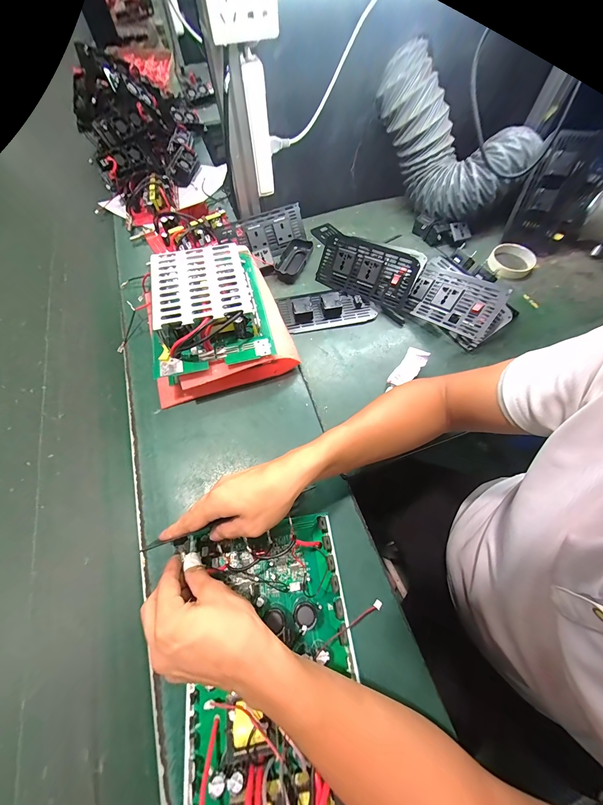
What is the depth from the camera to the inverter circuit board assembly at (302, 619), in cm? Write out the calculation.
Edge pixels: (286, 519), (279, 804)
Actual size across the line of sight ≈ 28.0 cm
Size in the image = √((286 - 279)² + (804 - 519)²) = 285 px
Focal length ≈ 280 px
Depth = focal length · actual size / size in the image = 280 · 28.0 / 285 = 27.5 cm
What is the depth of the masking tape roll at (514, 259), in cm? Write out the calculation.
Edge pixels: (486, 262), (537, 262)
Actual size across the line of sight ≈ 10.8 cm
Size in the image = 537 - 486 = 51 px
Depth = focal length · actual size / size in the image = 280 · 10.8 / 51 = 59.3 cm
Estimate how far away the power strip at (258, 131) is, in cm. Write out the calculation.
Edge pixels: (248, 47), (268, 197)
Actual size across the line of sight ≈ 25.9 cm
Size in the image = √((268 - 248)² + (197 - 47)²) = 151 px
Depth = focal length · actual size / size in the image = 280 · 25.9 / 151 = 48.0 cm
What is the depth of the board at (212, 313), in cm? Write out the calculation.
Edge pixels: (174, 251), (204, 371)
Actual size across the line of sight ≈ 19.8 cm
Size in the image = √((204 - 174)² + (371 - 251)²) = 124 px
Depth = focal length · actual size / size in the image = 280 · 19.8 / 124 = 44.7 cm
